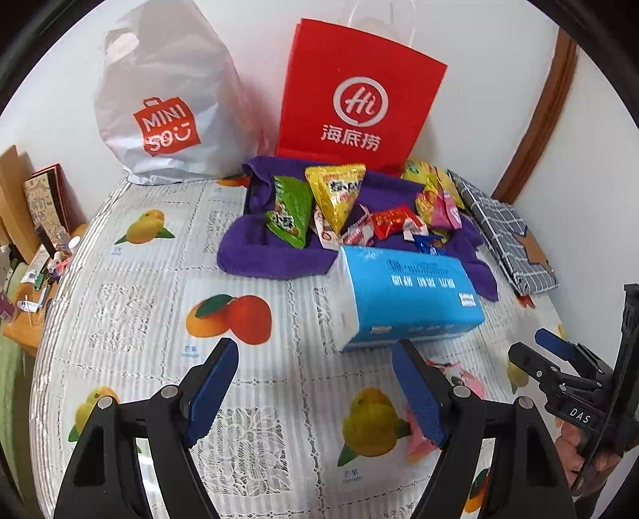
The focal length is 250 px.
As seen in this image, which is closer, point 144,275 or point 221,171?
point 144,275

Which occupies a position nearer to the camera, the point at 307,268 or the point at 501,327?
the point at 307,268

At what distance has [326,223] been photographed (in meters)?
0.294

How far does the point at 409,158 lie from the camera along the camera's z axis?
0.448 metres

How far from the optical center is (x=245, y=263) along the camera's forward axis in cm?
23.6

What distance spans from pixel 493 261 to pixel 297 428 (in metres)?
0.441

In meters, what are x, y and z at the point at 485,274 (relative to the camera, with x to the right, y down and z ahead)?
(0.247, -0.005, 0.294)

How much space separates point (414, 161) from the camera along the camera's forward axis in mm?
448

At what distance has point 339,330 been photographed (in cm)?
21.9

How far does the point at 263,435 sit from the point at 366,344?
117 millimetres

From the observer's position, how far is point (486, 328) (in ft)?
0.905

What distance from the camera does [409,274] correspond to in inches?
8.47

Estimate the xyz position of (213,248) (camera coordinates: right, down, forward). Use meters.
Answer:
(-0.116, -0.033, 0.263)

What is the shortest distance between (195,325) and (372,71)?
0.393m

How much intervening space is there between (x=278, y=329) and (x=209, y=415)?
15.0cm

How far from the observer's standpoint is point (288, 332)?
0.733ft

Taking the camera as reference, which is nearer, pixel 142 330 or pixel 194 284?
pixel 142 330
